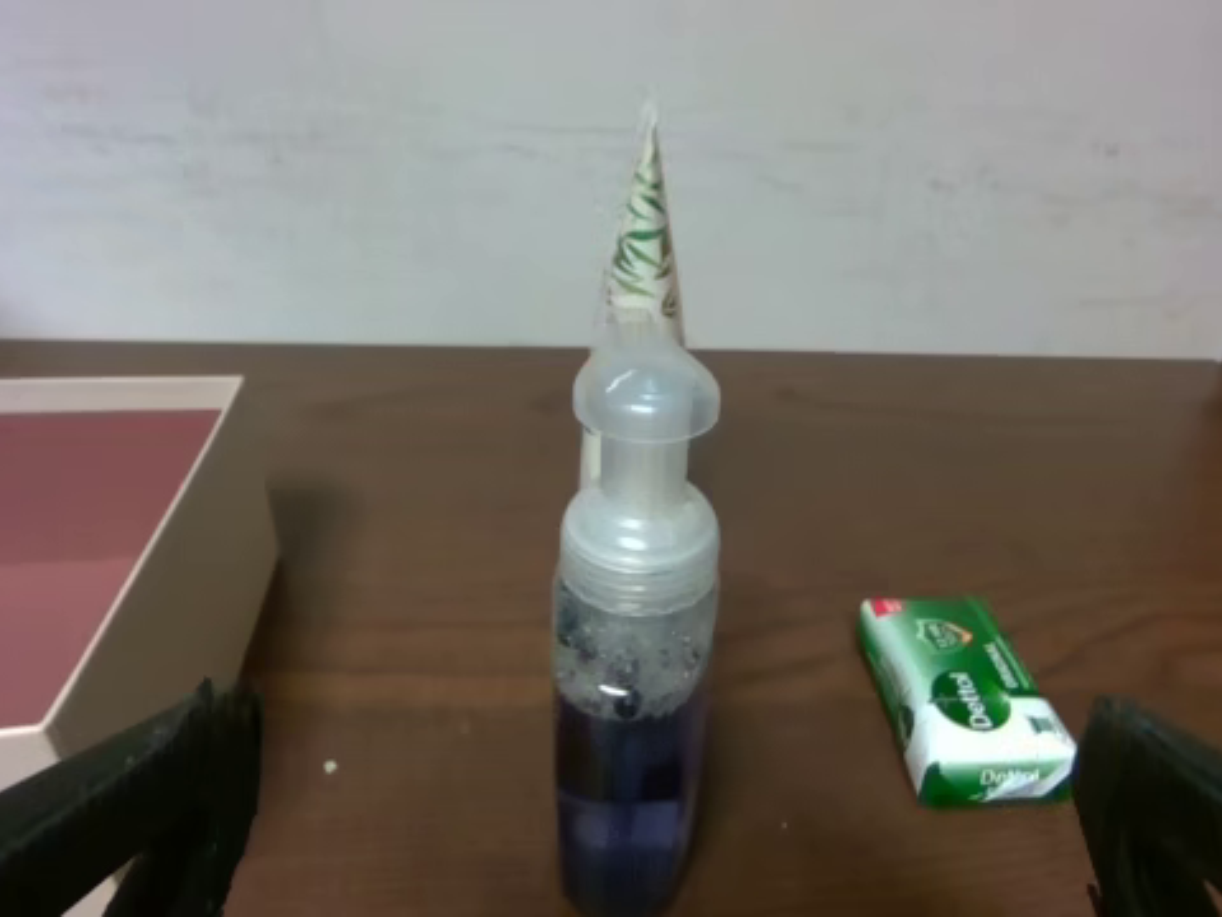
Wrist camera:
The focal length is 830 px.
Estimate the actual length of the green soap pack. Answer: Around 0.084 m
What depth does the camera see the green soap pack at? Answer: Around 0.281 m
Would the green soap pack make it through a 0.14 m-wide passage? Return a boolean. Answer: True
